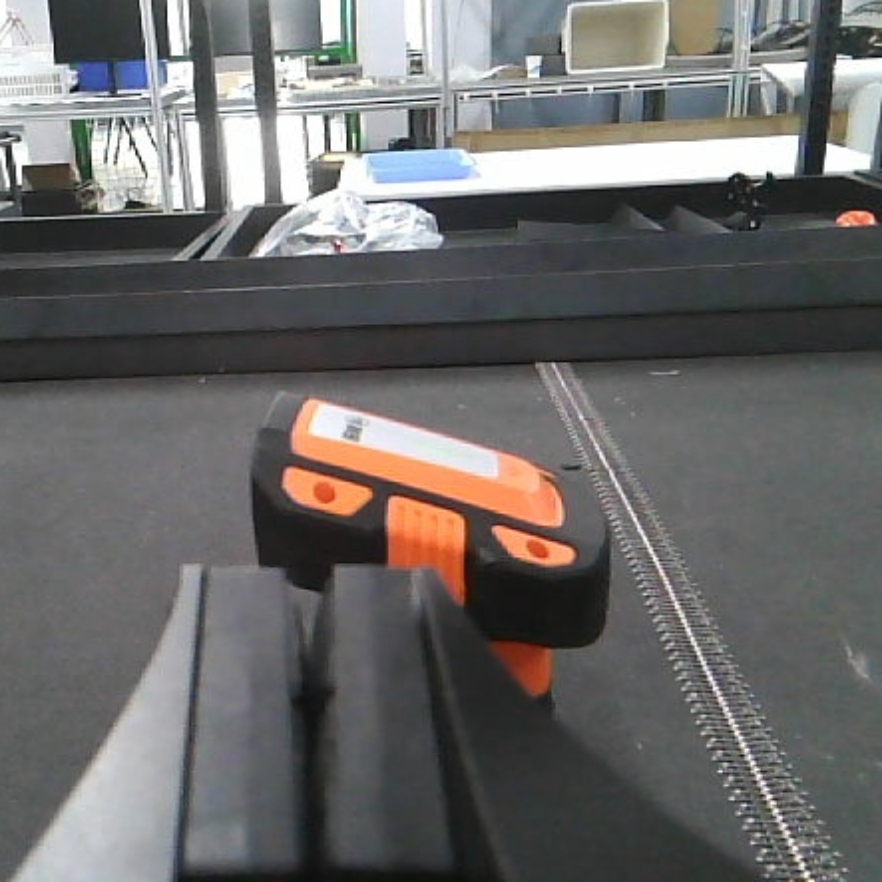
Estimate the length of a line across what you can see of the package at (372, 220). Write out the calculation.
Actual span ≈ 26.9 cm
Edge pixels: (274, 225), (435, 217)
Span in pixels = √((435 − 274)² + (225 − 217)²) = 161 px
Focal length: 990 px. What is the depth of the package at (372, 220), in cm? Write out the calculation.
Distance from the camera = focal length × actual span / span in pixels = 990 × 26.9 / 161 = 165.4 cm
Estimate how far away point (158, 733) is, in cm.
9.1
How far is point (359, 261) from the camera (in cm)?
108.7
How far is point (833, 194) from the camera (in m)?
1.717
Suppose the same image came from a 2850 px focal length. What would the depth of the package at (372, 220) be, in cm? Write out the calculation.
Distance from the camera = focal length × actual span / span in pixels = 2850 × 26.9 / 161 = 476.2 cm
